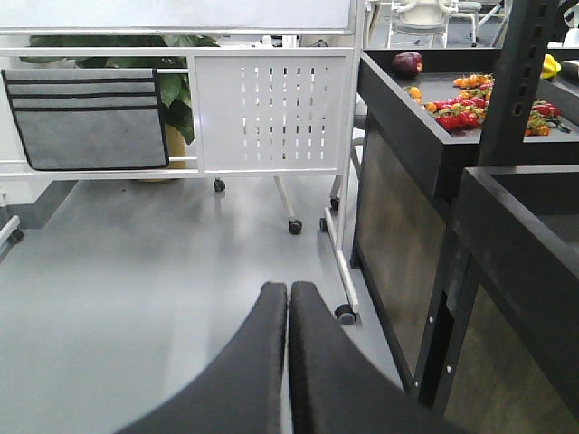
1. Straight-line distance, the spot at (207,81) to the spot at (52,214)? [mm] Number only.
1101
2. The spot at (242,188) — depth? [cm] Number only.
218.8
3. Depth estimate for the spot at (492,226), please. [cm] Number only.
56.9
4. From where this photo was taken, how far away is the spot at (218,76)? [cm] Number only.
126.4
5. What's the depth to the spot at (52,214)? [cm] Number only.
193.7
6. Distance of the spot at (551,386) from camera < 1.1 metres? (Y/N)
Y
